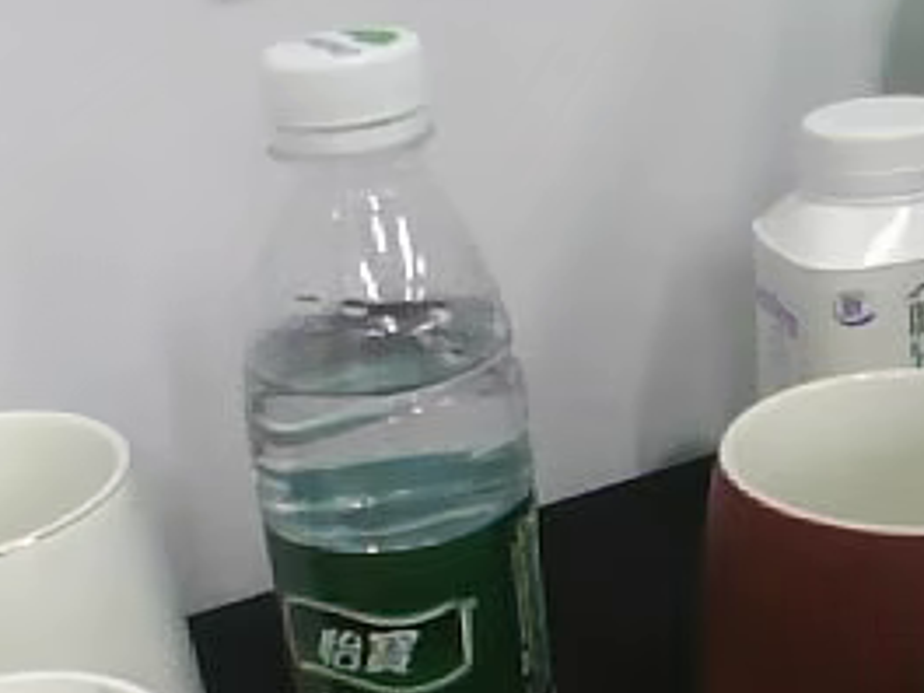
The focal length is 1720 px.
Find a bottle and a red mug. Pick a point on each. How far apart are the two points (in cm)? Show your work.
Bottle: pixel (383, 376), depth ~ 32.8 cm
Red mug: pixel (883, 442), depth ~ 37.2 cm
Difference in the image plane ~ 10.8 cm
Depth difference = 37.2 - 32.8 = 4.4 cm
Total distance = sqrt(difference in the image plane**2 + depth difference**2) = sqrt(10.8**2 + 4.4**2) = 11.7 cm
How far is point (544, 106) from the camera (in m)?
0.471
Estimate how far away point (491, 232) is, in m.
0.479
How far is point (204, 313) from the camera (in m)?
0.453
